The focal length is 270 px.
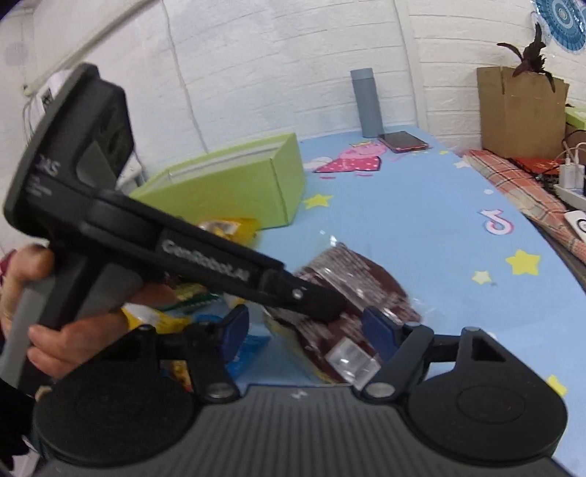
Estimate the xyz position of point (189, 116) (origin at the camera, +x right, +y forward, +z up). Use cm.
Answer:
(-37.0, 76.5, 41.3)

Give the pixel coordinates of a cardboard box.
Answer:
(520, 110)

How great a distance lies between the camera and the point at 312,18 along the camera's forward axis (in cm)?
56.4

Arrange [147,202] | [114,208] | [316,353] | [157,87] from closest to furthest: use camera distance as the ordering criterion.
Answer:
[114,208] < [316,353] < [147,202] < [157,87]

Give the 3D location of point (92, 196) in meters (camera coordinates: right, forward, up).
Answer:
(-0.079, 0.078, 0.018)

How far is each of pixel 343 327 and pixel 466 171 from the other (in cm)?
36.3

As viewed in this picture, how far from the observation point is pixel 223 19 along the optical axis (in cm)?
57.5

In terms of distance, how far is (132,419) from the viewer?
38mm

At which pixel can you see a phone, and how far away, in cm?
(402,141), 54.4 cm

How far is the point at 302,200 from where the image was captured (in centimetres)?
40.7

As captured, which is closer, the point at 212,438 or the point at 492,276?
the point at 212,438

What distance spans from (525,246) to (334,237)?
8.39 inches

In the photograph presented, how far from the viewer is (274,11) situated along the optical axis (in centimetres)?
55.7

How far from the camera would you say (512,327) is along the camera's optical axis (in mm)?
150

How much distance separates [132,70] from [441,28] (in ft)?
3.29

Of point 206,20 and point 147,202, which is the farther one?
point 206,20

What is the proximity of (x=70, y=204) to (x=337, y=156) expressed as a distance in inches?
21.46

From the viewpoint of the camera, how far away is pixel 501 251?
0.21 m

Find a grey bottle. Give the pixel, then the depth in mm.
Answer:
(368, 102), 608 mm

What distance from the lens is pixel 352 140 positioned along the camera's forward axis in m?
0.66
